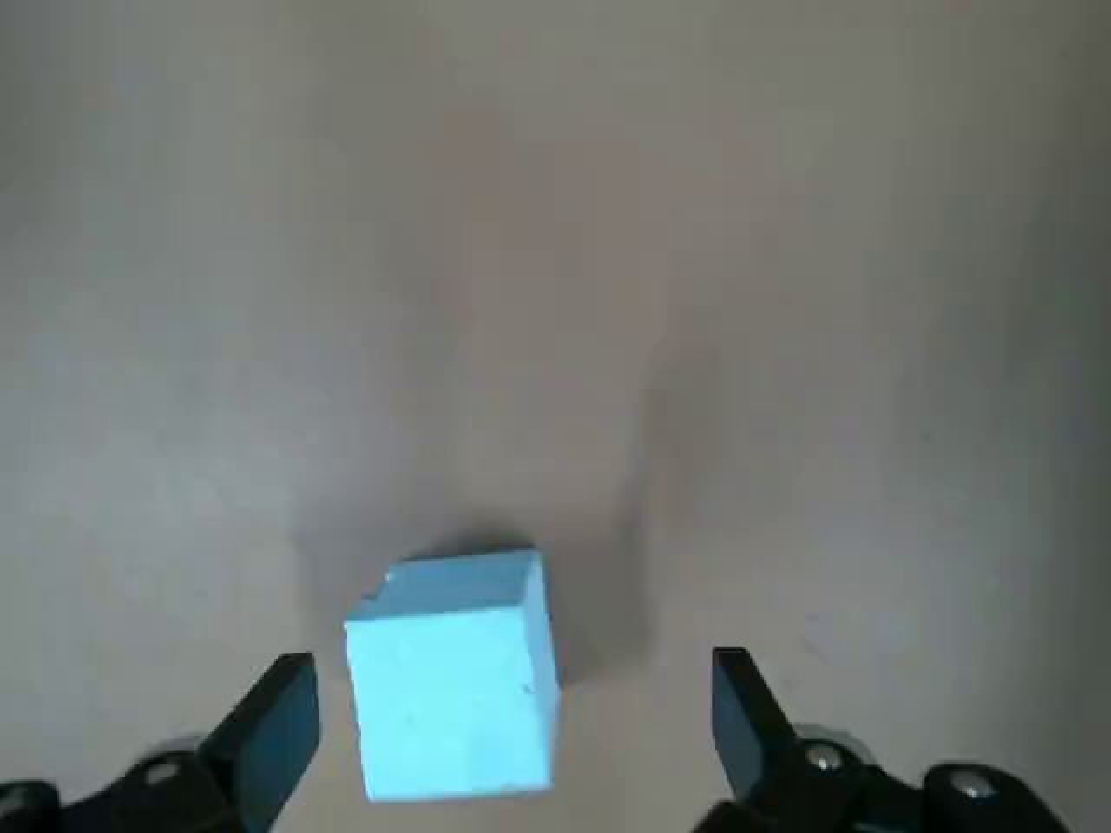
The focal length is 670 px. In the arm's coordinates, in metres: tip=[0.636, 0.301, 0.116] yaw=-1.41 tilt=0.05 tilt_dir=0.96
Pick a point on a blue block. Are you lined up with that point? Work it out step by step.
Blue block: pixel (448, 649)
Where the gripper would land: (548, 536)
Gap right in the image ~ -0.028 m
Gap up in the image ~ -0.022 m
Image right, in the arm's axes = (cos(yaw), sin(yaw)) = (cos(-1.41), sin(-1.41)) = (0.160, -0.987)
Image up, in the arm's axes = (-sin(yaw), cos(yaw)) = (0.987, 0.160)
Move = gap right * image right + gap up * image up = -0.028 * (0.160, -0.987) + (-0.022) * (0.987, 0.160) = (-0.026, 0.024) m
Target = tip + move = (0.636, 0.301) + (-0.026, 0.024) = (0.610, 0.325) m
Length of the move = sqrt((-0.026)**2 + 0.024**2) = 0.035 m
Lined up (within 0.02 m)? 0.035 >= 0.02, so no
